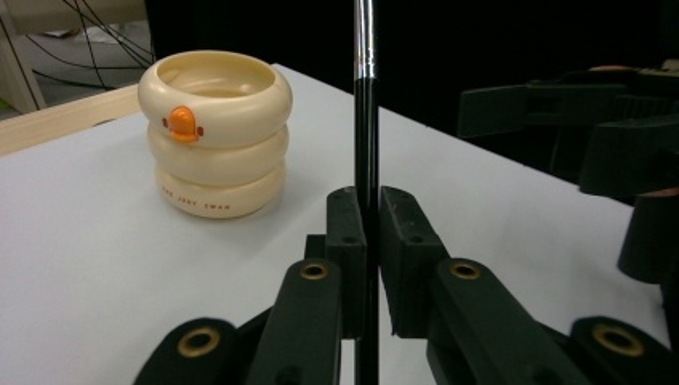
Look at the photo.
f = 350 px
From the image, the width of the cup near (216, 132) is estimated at ten centimetres.
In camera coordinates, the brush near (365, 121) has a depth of nine centimetres.
